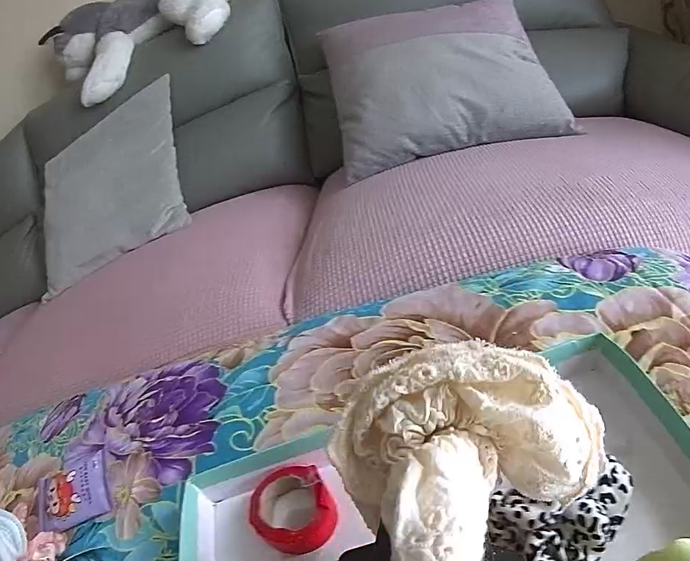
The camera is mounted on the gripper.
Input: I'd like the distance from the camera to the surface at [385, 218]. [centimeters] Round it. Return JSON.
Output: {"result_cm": 59}
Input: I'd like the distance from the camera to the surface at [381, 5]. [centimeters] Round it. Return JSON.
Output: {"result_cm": 89}
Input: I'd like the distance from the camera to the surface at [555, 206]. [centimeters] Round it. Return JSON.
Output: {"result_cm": 49}
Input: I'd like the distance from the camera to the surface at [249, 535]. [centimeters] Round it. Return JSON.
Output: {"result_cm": 25}
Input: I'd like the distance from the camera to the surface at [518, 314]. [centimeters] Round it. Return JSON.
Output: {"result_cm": 34}
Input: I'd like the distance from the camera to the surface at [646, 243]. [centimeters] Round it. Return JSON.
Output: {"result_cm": 41}
